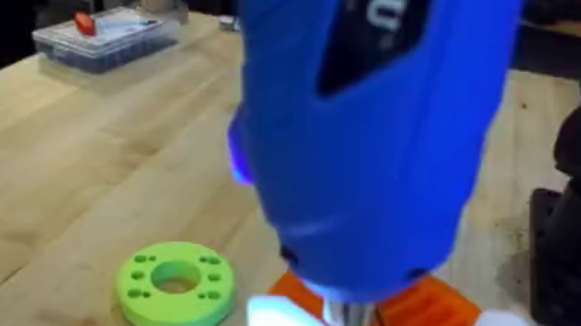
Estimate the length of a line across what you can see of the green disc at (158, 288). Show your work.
Physical size: about 8.5 cm
Opposite edges: (117, 288), (233, 288)
Apparent size = 233 - 117 = 116 px
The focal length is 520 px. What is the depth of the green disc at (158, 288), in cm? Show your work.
Distance = focal length * physical size / apparent size = 520 * 8.5 / 116 = 38.1 cm
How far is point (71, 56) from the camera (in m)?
0.759
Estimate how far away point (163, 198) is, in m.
0.509
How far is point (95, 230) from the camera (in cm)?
46.6
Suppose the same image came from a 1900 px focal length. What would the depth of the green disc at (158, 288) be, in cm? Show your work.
Distance = focal length * physical size / apparent size = 1900 * 8.5 / 116 = 139.2 cm
